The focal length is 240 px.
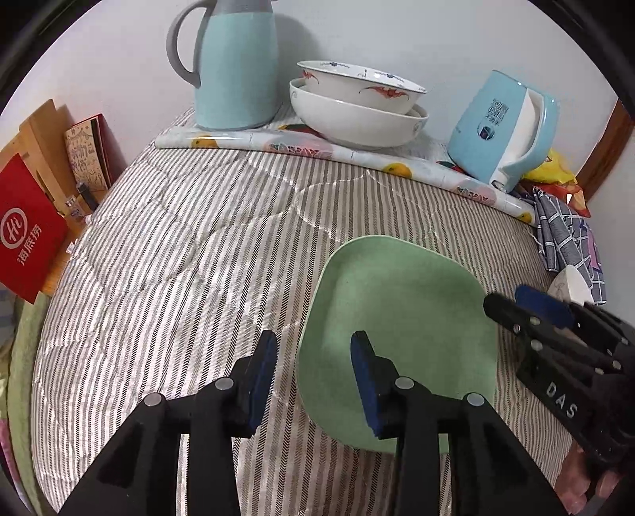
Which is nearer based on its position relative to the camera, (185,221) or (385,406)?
(385,406)

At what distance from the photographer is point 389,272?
178mm

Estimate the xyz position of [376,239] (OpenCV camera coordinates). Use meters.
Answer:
(0.045, -0.026, 0.169)

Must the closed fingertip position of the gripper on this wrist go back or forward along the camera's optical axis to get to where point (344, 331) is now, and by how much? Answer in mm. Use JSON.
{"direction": "forward", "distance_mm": 30}

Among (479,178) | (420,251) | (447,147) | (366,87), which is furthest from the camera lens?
(447,147)

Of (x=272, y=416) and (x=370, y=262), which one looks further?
(x=370, y=262)

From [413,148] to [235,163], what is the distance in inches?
10.86

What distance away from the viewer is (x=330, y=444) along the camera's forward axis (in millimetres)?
135

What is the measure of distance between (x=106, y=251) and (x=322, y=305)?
0.724 feet

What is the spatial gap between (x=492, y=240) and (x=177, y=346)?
362 millimetres

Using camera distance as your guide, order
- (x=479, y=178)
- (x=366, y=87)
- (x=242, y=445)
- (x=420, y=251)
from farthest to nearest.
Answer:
(x=479, y=178), (x=366, y=87), (x=420, y=251), (x=242, y=445)

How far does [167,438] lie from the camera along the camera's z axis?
0.06 m

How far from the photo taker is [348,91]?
211 mm

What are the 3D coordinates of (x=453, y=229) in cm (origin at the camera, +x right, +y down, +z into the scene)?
(16.4, -5.5, 24.9)

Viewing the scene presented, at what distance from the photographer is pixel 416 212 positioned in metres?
0.25

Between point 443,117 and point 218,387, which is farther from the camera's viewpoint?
point 443,117

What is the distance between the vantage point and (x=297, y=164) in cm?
26.4

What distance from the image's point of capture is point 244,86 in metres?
0.24

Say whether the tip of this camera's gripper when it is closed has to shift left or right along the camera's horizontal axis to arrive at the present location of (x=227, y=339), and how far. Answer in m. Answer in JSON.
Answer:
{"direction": "left", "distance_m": 0.061}

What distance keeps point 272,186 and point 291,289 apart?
0.398 feet

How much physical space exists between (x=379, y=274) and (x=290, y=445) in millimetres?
138

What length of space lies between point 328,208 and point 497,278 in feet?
0.69

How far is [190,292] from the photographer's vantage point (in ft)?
0.58

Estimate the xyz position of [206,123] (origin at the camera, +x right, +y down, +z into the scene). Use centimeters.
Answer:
(-15.5, -22.0, 27.6)

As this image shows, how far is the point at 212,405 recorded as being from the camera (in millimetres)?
66

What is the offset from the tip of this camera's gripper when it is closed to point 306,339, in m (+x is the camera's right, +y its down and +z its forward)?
(-0.004, 0.001, 0.004)

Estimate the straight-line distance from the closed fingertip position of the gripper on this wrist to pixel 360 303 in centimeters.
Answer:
5.4
